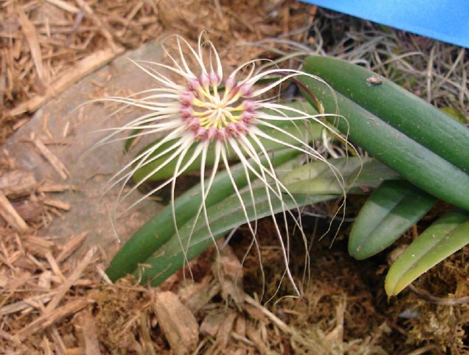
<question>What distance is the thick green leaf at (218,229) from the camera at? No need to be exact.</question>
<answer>Around 40 cm.</answer>
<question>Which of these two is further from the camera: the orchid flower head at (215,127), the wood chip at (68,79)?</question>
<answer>The wood chip, by depth.</answer>
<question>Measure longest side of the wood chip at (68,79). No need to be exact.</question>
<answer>Around 9 cm, longest side.</answer>
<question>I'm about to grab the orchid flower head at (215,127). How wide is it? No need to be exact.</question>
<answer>Looks like 13 cm.</answer>
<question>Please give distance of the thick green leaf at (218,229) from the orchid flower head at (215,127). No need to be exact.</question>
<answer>It comes to 6 cm.</answer>
